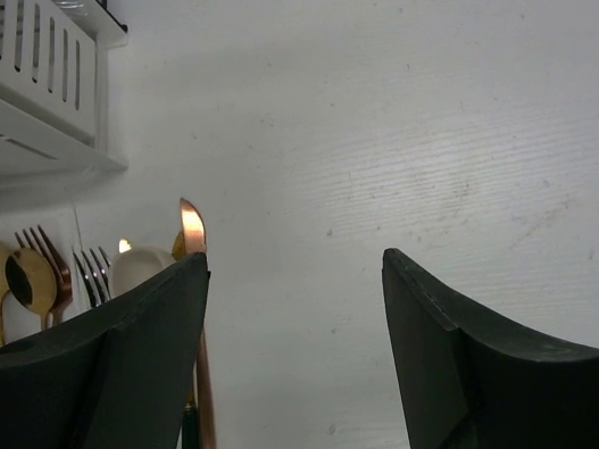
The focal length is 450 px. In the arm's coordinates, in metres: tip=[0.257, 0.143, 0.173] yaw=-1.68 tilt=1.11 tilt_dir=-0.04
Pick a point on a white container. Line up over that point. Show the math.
White container: pixel (26, 107)
Going straight down, the gripper lands at: (335, 282)
Offset right in the image ~ -0.161 m
Offset up in the image ~ 0.094 m
Image right, in the arm's axes = (cos(yaw), sin(yaw)) = (cos(-1.68), sin(-1.68)) = (-0.109, -0.994)
Image up, in the arm's axes = (-sin(yaw), cos(yaw)) = (0.994, -0.109)
Move = offset right * image right + offset up * image up = -0.161 * (-0.109, -0.994) + 0.094 * (0.994, -0.109) = (0.111, 0.150) m
New position = tip + move = (0.257, 0.143) + (0.111, 0.150) = (0.368, 0.293) m
Length of the move = sqrt(0.111**2 + 0.150**2) = 0.187 m
Already lined up (within 0.02 m)? 0.187 >= 0.02, so no
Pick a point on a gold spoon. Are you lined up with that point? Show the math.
Gold spoon: pixel (28, 272)
Going straight down, the gripper lands at: (335, 282)
Offset right in the image ~ -0.206 m
Offset up in the image ~ 0.010 m
Image right, in the arm's axes = (cos(yaw), sin(yaw)) = (cos(-1.68), sin(-1.68)) = (-0.109, -0.994)
Image up, in the arm's axes = (-sin(yaw), cos(yaw)) = (0.994, -0.109)
Move = offset right * image right + offset up * image up = -0.206 * (-0.109, -0.994) + 0.010 * (0.994, -0.109) = (0.032, 0.204) m
New position = tip + move = (0.257, 0.143) + (0.032, 0.204) = (0.289, 0.347) m
Length of the move = sqrt(0.032**2 + 0.204**2) = 0.206 m
Lined up (within 0.02 m)? 0.206 >= 0.02, so no
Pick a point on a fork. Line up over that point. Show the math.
Fork: pixel (64, 284)
Going straight down, the gripper lands at: (335, 282)
Offset right in the image ~ -0.193 m
Offset up in the image ~ 0.002 m
Image right, in the arm's axes = (cos(yaw), sin(yaw)) = (cos(-1.68), sin(-1.68)) = (-0.109, -0.994)
Image up, in the arm's axes = (-sin(yaw), cos(yaw)) = (0.994, -0.109)
Move = offset right * image right + offset up * image up = -0.193 * (-0.109, -0.994) + 0.002 * (0.994, -0.109) = (0.023, 0.192) m
New position = tip + move = (0.257, 0.143) + (0.023, 0.192) = (0.280, 0.335) m
Length of the move = sqrt(0.023**2 + 0.192**2) = 0.193 m
Already lined up (within 0.02 m)? 0.193 >= 0.02, so no
